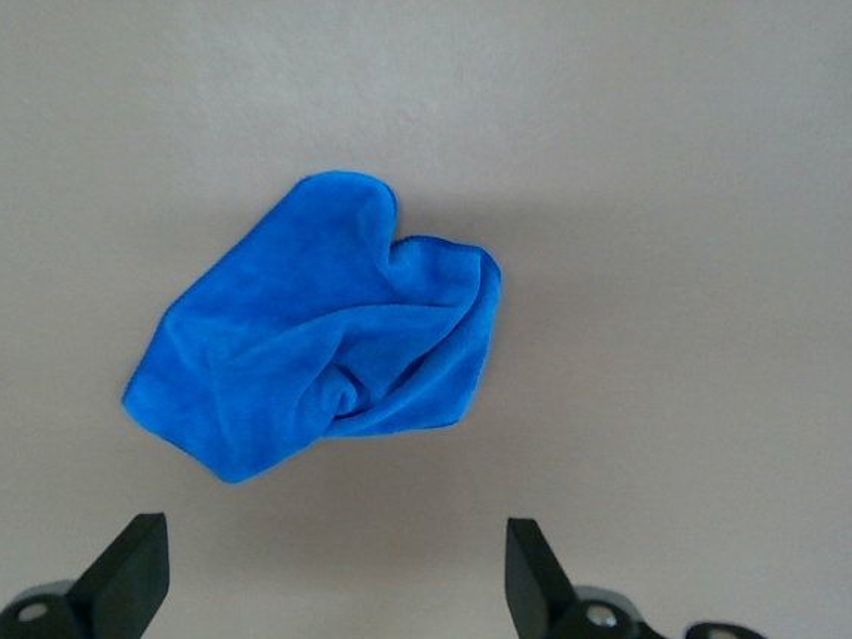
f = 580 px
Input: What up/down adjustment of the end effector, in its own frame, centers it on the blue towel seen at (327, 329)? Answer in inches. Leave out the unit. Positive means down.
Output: -1.0
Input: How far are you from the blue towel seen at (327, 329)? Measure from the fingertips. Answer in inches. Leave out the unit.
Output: 10.0
